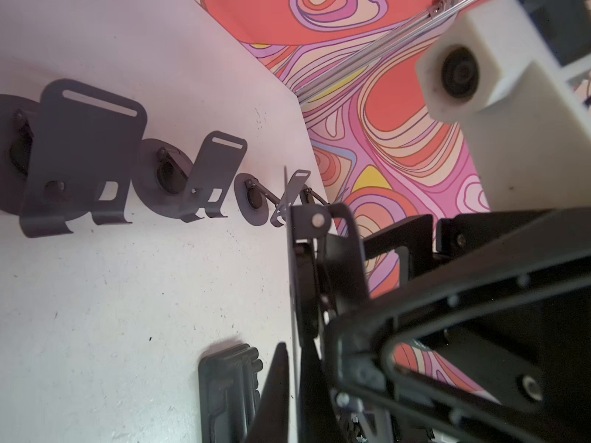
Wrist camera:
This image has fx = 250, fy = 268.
### Would the point at x=135, y=200 be farther from the viewpoint than the point at x=302, y=414? Reply YES or NO.
YES

### Tell me the distance from the viewpoint to the stand located at x=295, y=267.
85 mm

### is the point at x=267, y=380 further away than 100 mm from cam
Reply YES or NO.
NO

### What's the camera's distance to the point at x=339, y=380?
67 mm

